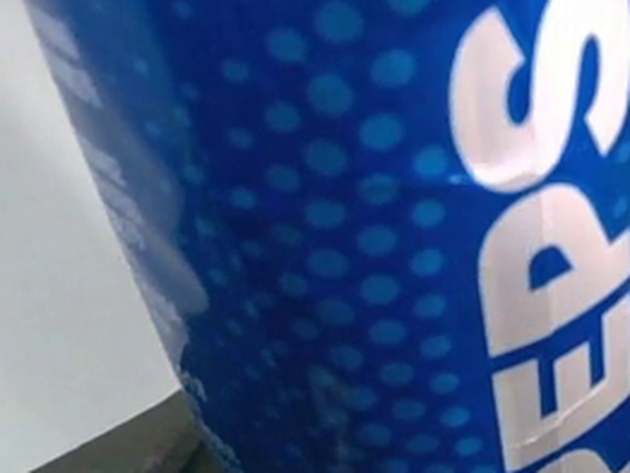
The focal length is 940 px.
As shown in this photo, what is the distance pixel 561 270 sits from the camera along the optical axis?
63 millimetres

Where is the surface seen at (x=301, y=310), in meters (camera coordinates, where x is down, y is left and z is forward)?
(0.005, 0.001, 0.064)

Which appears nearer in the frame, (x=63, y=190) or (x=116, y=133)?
(x=116, y=133)

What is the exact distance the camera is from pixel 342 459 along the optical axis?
0.240 ft

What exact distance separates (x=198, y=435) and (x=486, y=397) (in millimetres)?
47

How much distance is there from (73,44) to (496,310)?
3.2 cm

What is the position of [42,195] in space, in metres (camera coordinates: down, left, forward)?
(-0.015, 0.096, 0.365)

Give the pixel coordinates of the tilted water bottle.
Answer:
[424, 135]

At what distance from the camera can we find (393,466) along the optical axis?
2.84 inches

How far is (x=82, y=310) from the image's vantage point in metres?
0.360

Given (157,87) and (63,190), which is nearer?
(157,87)

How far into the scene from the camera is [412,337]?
0.210 ft

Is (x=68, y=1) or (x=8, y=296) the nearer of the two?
(x=68, y=1)

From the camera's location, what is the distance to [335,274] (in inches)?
2.41

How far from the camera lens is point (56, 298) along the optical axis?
36.1 cm

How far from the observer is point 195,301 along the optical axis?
0.069 meters

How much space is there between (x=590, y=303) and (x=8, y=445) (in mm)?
326

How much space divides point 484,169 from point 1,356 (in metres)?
0.330
